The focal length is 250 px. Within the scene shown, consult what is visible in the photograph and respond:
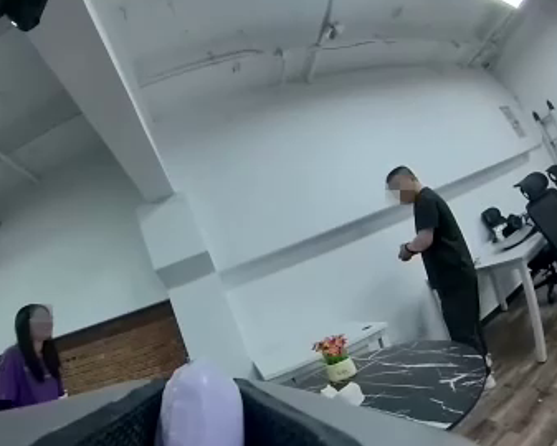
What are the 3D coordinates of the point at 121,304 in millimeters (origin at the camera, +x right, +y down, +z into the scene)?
(-1165, 612, 1558)

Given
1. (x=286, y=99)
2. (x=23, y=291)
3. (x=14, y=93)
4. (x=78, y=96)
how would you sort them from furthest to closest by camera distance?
(x=286, y=99) → (x=23, y=291) → (x=14, y=93) → (x=78, y=96)

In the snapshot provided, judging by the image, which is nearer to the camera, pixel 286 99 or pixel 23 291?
pixel 23 291

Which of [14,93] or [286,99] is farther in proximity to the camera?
[286,99]

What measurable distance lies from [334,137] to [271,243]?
1189 mm

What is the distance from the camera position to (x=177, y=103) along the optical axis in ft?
7.005

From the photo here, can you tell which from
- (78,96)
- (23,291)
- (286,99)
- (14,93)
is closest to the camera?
(78,96)

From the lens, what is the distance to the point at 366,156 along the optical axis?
7.672 ft

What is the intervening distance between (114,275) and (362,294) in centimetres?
200.8

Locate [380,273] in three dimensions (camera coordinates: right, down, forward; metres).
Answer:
(0.880, 0.405, 2.122)

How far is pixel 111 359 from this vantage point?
1.491m

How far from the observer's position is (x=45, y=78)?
1.246 metres

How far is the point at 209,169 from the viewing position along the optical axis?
2035 millimetres

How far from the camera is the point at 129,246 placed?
1.707 metres

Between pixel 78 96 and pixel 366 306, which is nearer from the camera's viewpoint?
pixel 78 96

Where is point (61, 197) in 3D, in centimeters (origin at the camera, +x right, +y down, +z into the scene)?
(-191.7, -30.1, 171.9)

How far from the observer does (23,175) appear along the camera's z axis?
163.2 centimetres

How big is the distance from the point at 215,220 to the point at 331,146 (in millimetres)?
1247

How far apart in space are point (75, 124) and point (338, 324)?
8.865 ft

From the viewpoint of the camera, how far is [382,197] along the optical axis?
2.209 m

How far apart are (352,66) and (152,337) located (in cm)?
342.9

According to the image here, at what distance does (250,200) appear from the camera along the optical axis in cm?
199.6

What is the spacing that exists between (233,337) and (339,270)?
39.83 inches
